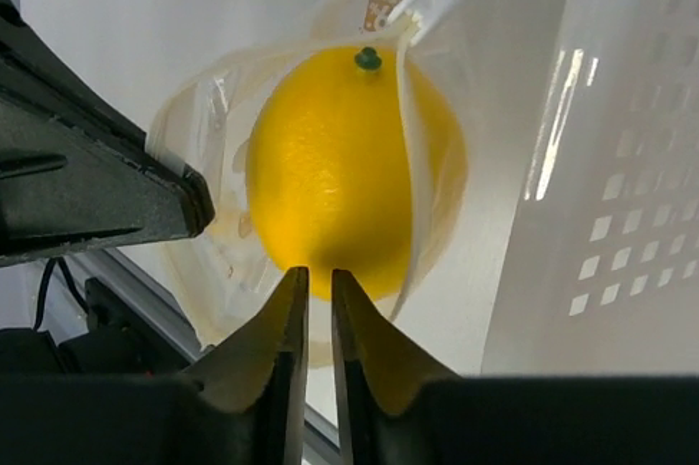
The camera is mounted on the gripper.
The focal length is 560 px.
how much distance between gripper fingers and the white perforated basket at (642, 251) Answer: 0.087 metres
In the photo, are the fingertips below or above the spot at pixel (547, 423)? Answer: above
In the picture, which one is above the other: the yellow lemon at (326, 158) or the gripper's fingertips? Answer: the yellow lemon at (326, 158)
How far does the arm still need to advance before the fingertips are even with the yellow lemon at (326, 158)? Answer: 0.017 metres
